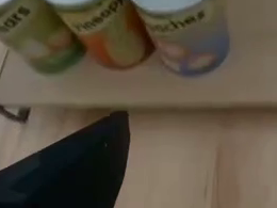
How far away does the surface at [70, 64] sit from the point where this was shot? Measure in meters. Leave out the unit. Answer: 0.337
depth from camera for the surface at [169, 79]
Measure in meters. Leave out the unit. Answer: 0.309
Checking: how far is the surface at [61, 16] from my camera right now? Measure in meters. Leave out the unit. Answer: 0.268
